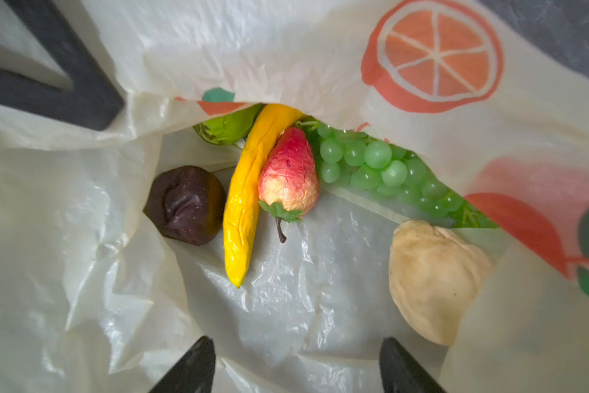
Operator: Viewing this photo upside down, on which side of the dark brown fruit near (186, 204) does the cream fruit near (433, 279) appear: right or left?
A: left
B: right
Robot: A: left
Operator: Once the image is turned upside down by a half-turn rotation, is the cream fruit near (433, 279) on the right or left of the strawberry near (289, 178)?
A: right
B: left
Robot: B: left
Operator: Which way would a fan aimed from the strawberry near (289, 178) at the dark brown fruit near (186, 204) push the air, right or left as seen by the camera?
A: right
B: left
Robot: B: left
Operator: Would you disagree or agree with calling it a mistake to say the yellow banana is right of the gripper from the camera's view?
A: agree
B: disagree
Robot: A: agree
